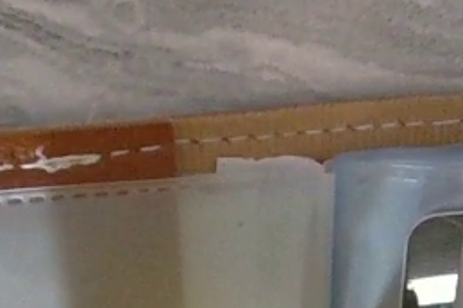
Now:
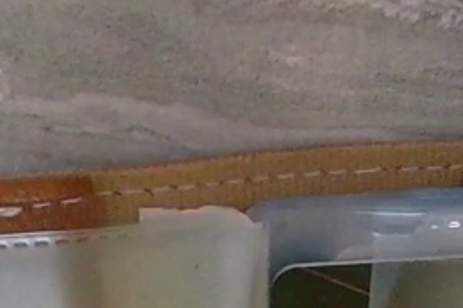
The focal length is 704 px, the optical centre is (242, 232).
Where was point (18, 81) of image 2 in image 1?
[154, 12]
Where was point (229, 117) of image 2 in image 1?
[359, 59]
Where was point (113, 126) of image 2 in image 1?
[244, 64]
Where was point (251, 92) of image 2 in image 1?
[382, 33]
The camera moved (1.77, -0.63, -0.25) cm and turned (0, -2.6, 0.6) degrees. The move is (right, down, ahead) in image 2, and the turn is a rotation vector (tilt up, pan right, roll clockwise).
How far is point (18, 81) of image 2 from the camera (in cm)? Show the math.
Same point in image 1: (154, 12)
Lens distortion: small
With the camera's turn undone = (154, 12) rotated by (0, 2.6, -0.6) degrees = (184, 14)
Disparity in x = 184 − 18 = 166 px
Pixels from centre = 184 − 242 = -58 px
Depth = (focal length × move right − pixels from centre × move ahead) ÷ disparity = (704 × 1.77 − (-58) × (-0.25)) ÷ 166 = (1246.08 − 14.5) ÷ 166 = 1231.58 ÷ 166 = 7.4 cm
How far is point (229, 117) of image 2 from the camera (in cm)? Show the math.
Same point in image 1: (359, 59)
Lens distortion: small
With the camera's turn undone = (359, 59) rotated by (0, 2.6, -0.6) degrees = (390, 56)
Disparity in x = 390 − 229 = 161 px
Pixels from centre = 390 − 242 = 148 px
Depth = (focal length × move right − pixels from centre × move ahead) ÷ disparity = (704 × 1.77 − 148 × (-0.25)) ÷ 161 = (1246.08 − (-37)) ÷ 161 = 1283.08 ÷ 161 = 8.0 cm
